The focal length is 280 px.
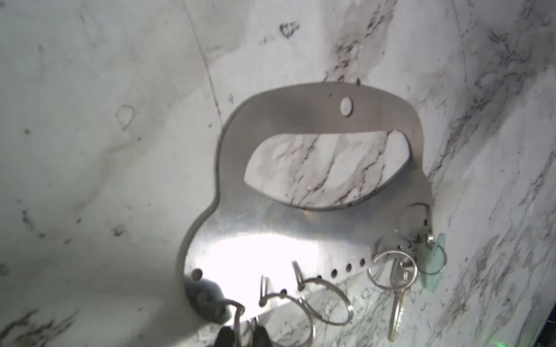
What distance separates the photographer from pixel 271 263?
0.372ft

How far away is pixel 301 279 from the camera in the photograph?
12.4 centimetres

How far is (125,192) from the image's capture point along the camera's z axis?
7.7 cm

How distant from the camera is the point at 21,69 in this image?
59mm

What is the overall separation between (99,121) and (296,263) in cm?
8.9

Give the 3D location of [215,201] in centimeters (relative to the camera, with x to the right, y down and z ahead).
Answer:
(-2.2, 0.9, 9.5)

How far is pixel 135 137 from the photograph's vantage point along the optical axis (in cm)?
7.7

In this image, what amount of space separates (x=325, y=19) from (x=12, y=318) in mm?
134

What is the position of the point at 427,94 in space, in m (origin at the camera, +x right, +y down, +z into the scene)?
(0.078, -0.040, 0.166)

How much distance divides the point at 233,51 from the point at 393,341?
18.0cm

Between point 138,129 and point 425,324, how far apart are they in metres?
0.217

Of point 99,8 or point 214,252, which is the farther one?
point 214,252

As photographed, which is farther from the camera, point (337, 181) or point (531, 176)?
point (531, 176)

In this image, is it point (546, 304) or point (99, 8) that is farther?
point (546, 304)

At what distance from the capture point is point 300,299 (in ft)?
0.415

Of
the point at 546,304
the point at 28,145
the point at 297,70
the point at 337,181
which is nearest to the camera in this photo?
the point at 28,145

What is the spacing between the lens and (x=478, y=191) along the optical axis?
0.738 ft

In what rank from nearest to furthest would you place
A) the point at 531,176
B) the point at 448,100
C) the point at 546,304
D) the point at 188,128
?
the point at 188,128 → the point at 448,100 → the point at 531,176 → the point at 546,304

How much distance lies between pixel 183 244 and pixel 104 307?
2.8 cm

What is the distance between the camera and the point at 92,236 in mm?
73

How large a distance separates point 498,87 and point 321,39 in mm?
168

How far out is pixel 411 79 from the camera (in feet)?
0.509

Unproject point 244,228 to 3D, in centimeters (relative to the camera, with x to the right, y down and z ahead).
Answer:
(-1.3, 1.9, 10.4)
